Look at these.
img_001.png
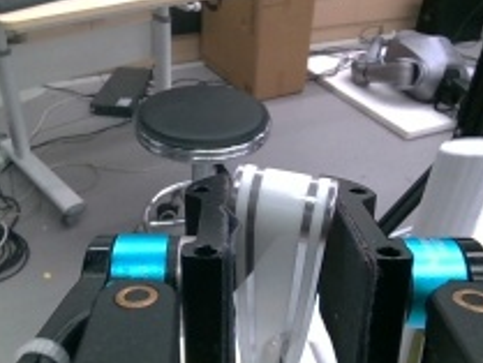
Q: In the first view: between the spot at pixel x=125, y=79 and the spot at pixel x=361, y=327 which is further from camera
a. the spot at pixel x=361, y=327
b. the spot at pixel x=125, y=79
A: b
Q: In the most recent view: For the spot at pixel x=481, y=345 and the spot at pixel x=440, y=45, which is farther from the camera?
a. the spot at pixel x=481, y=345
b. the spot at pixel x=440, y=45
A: b
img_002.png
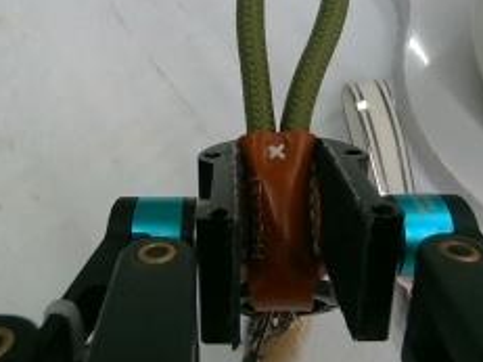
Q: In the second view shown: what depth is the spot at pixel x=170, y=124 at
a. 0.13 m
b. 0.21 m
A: b
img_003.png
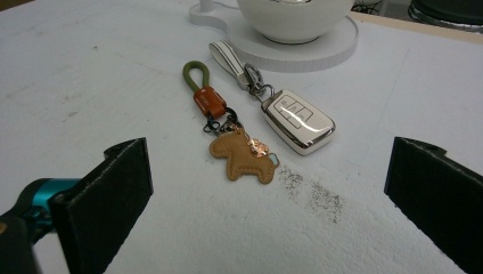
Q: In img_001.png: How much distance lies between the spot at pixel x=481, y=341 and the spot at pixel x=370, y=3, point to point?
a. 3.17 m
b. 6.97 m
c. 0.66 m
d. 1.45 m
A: a
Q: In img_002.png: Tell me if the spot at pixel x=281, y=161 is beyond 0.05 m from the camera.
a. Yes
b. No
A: a
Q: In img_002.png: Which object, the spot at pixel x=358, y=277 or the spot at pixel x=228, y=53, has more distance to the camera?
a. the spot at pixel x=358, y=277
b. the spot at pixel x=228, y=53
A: b
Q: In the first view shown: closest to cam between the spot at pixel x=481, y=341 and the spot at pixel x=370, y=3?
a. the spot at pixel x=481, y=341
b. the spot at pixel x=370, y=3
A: a
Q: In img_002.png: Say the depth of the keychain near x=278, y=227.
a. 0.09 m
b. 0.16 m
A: a
